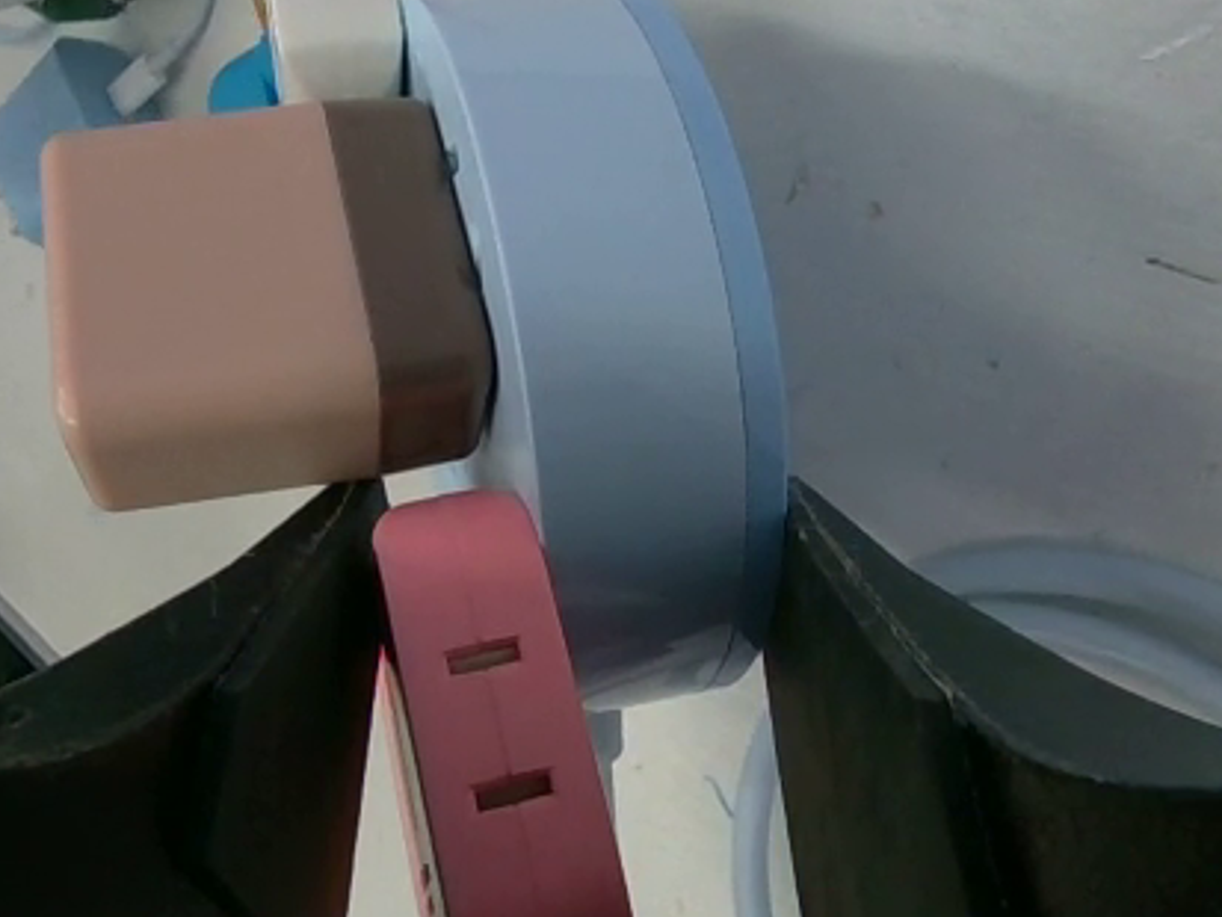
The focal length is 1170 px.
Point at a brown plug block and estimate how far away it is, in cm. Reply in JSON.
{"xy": [270, 326], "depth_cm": 12.1}
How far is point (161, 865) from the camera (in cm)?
6.4
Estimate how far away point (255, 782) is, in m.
0.080
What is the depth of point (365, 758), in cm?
12.1
